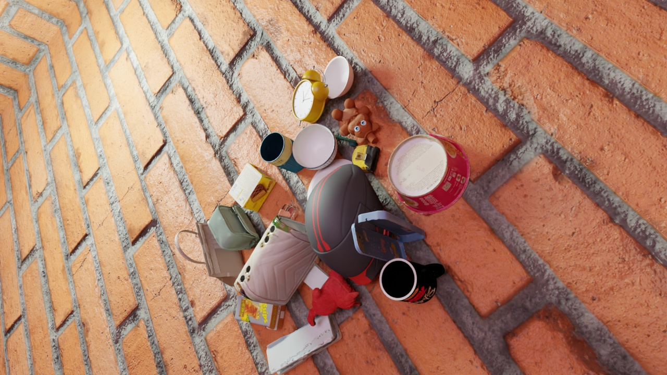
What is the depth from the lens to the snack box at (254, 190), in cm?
132.9
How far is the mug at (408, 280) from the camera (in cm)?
96.4
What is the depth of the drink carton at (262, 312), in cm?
121.0
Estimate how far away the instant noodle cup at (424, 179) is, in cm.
102.8
